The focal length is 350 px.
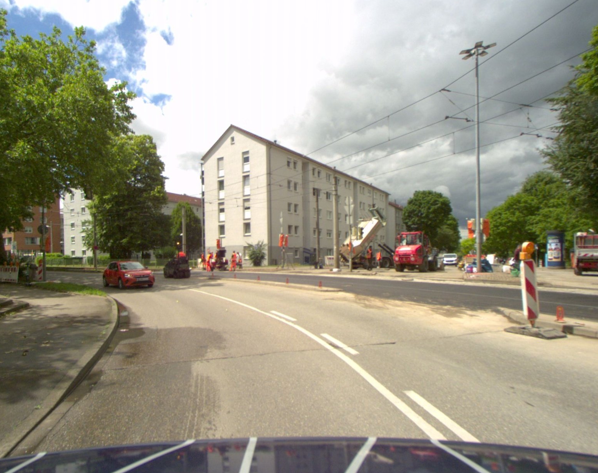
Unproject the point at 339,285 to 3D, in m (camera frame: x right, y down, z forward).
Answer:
(1.74, 2.30, 16.56)

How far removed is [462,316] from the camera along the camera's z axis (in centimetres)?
884

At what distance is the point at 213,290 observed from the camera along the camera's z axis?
16030 mm

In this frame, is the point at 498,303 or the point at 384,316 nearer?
the point at 384,316

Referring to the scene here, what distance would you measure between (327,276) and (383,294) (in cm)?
921

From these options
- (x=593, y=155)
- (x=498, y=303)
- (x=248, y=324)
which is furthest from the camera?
(x=593, y=155)

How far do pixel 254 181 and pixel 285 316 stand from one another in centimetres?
3293

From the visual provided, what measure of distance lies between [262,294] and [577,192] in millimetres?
37696

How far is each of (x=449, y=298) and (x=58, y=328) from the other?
1112 cm

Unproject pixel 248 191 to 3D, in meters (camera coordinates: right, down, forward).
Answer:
(-6.22, -5.15, 41.21)

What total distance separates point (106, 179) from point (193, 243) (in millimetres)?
48794

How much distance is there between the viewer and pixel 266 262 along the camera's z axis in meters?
39.4

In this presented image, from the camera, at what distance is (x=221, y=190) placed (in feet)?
143

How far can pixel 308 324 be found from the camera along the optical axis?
8030 mm

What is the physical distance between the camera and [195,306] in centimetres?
1139

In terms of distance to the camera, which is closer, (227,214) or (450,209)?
(227,214)

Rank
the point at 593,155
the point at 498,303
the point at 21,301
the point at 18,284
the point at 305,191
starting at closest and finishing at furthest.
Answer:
the point at 498,303 < the point at 21,301 < the point at 18,284 < the point at 593,155 < the point at 305,191

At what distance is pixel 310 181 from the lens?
48285 mm

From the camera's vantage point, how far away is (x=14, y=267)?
18.9 meters

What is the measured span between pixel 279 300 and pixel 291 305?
3.88 ft

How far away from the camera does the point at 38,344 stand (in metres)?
5.86

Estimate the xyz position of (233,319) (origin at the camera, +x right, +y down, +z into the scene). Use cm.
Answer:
(-179, 221, 908)

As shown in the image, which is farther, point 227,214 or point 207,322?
point 227,214
